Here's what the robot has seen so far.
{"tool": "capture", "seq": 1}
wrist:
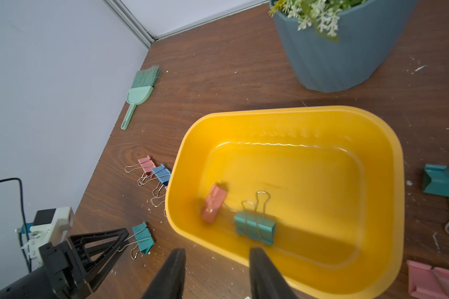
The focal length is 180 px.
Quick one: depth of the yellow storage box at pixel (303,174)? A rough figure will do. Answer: around 9 inches
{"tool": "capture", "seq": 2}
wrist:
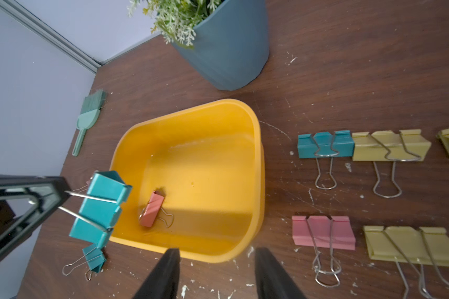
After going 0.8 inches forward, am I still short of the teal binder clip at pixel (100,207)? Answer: yep
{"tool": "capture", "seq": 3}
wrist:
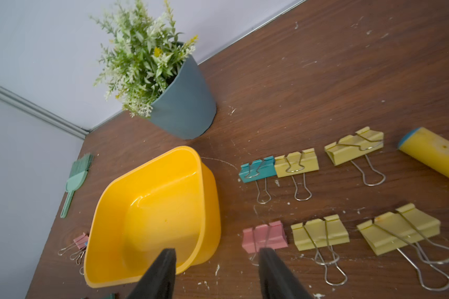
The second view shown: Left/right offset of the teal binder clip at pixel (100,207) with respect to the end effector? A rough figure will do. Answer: left 3 inches
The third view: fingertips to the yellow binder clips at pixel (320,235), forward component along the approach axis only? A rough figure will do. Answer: around 3 inches
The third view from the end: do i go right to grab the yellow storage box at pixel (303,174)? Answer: yep
